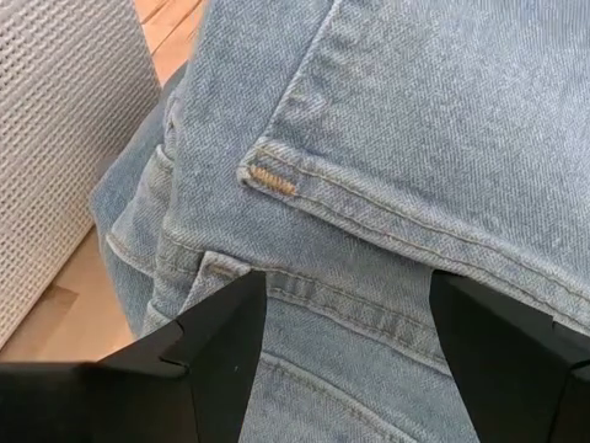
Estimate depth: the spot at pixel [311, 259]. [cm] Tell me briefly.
About 11.7 centimeters.
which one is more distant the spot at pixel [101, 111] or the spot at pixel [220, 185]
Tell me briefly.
The spot at pixel [101, 111], by depth.
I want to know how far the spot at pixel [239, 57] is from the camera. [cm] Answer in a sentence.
The spot at pixel [239, 57] sits about 12.3 centimeters away.
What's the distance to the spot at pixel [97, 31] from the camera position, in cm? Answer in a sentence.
I'd estimate 20.0 centimeters.
